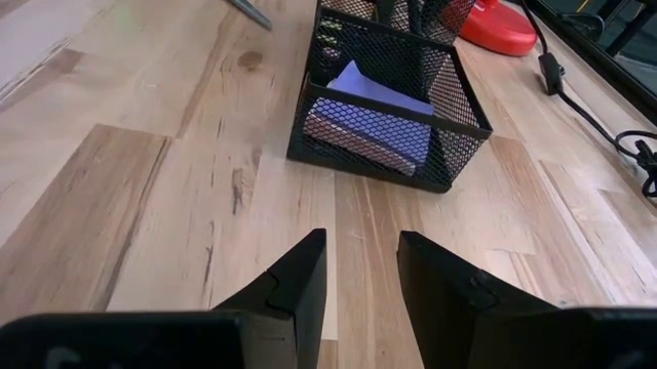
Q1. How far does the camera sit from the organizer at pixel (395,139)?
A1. roughly 188 millimeters

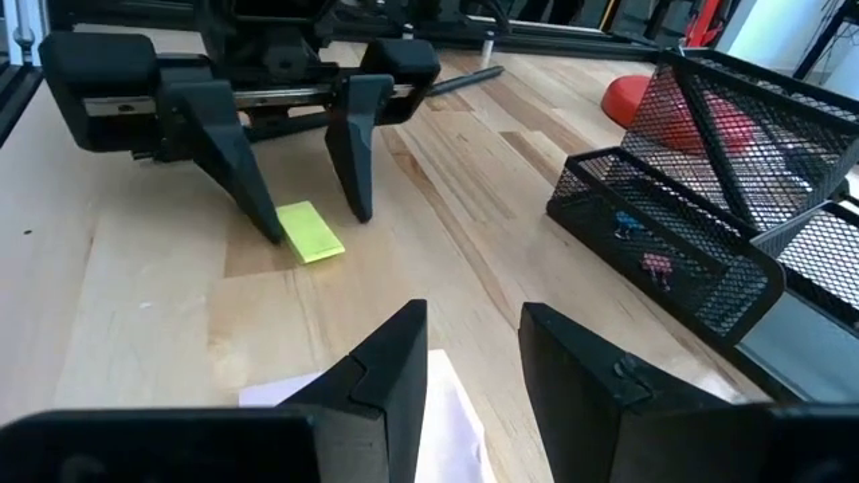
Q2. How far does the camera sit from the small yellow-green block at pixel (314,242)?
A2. roughly 212 millimeters

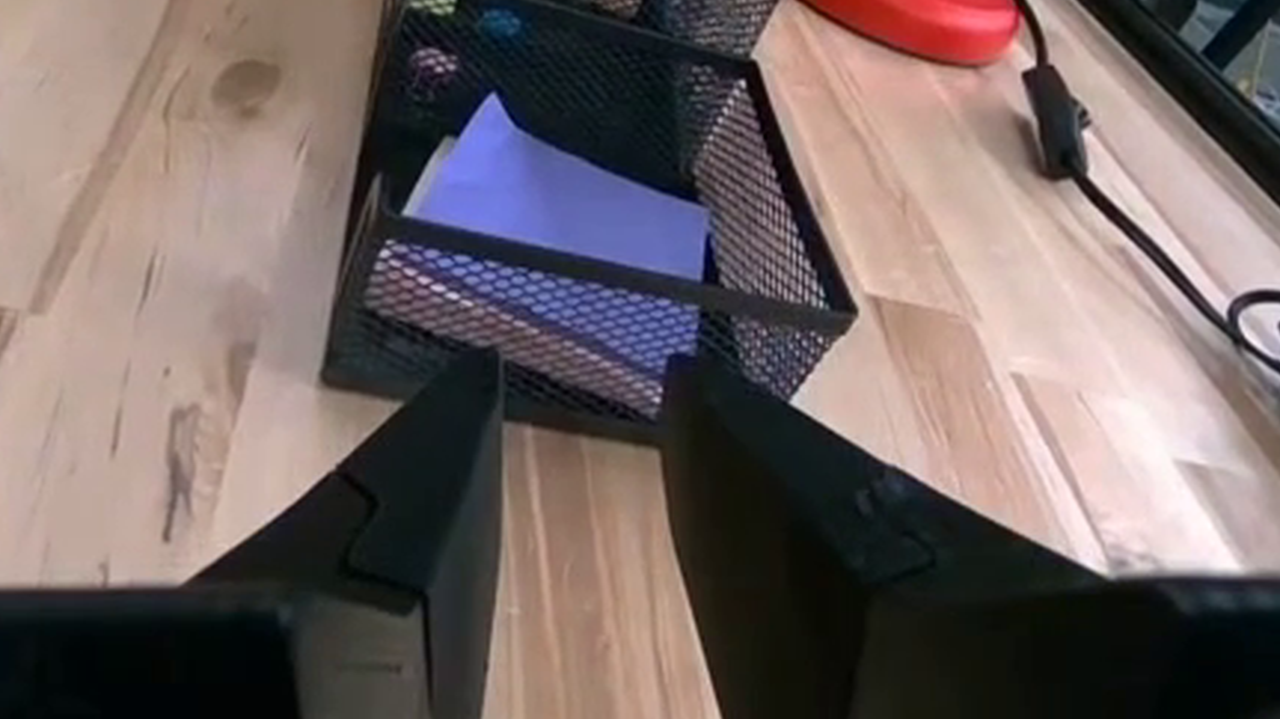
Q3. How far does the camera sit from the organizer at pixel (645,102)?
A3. roughly 285 millimeters

